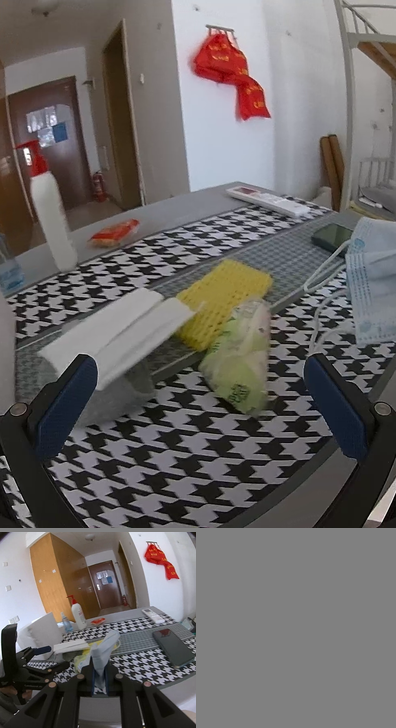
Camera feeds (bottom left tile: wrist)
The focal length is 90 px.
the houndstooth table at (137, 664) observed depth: 19.2 centimetres.
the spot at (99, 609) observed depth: 357.8 centimetres.
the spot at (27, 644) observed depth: 29.3 centimetres.
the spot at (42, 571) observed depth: 119.5 centimetres.
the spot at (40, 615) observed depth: 141.3 centimetres.
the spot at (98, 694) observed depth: 15.4 centimetres.
